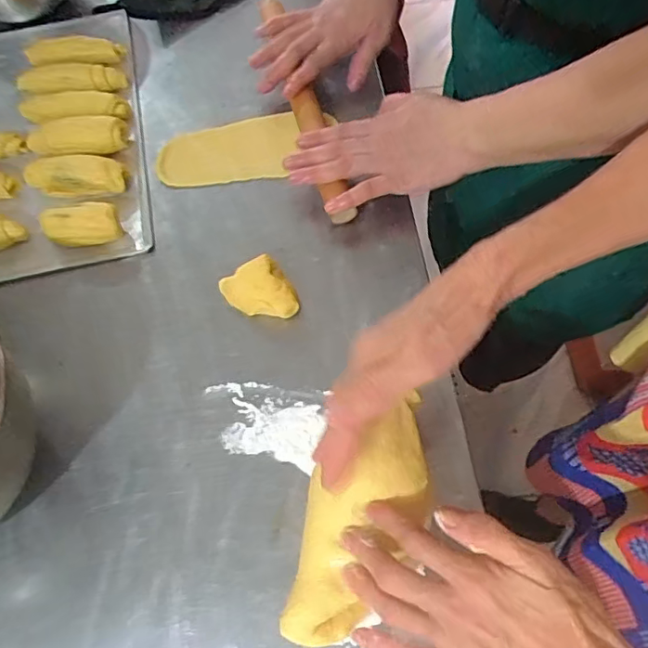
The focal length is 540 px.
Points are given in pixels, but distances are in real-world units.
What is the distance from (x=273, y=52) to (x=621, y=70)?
0.337m

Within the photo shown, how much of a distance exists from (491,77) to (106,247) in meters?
0.383

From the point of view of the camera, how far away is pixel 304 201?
1.777 feet

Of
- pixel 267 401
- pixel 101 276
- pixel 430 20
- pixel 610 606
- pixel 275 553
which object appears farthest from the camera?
pixel 430 20

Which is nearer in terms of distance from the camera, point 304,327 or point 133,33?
point 304,327

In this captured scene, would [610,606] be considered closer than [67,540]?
No

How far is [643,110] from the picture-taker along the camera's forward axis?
1.163 ft

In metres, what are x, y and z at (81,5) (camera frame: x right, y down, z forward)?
(-0.297, -0.390, 0.663)

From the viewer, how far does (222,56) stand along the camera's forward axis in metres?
0.606

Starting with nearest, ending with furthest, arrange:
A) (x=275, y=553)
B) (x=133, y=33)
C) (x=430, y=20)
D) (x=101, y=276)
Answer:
(x=275, y=553) < (x=101, y=276) < (x=133, y=33) < (x=430, y=20)

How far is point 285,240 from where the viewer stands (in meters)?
0.520

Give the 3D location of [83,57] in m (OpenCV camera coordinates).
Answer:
(-0.261, -0.289, 0.586)

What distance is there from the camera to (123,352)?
465mm

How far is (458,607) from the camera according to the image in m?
0.290

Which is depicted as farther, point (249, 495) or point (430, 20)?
point (430, 20)

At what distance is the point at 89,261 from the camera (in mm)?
507

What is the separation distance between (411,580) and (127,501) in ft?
0.761

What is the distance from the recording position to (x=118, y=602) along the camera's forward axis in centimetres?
38.4

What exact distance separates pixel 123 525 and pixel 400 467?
21.7 centimetres

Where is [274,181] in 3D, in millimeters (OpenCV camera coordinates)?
(-50, -144, 547)

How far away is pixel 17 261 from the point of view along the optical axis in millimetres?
508

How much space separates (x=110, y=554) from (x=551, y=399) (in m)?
1.042

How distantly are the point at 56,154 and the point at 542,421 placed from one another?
1.076 metres
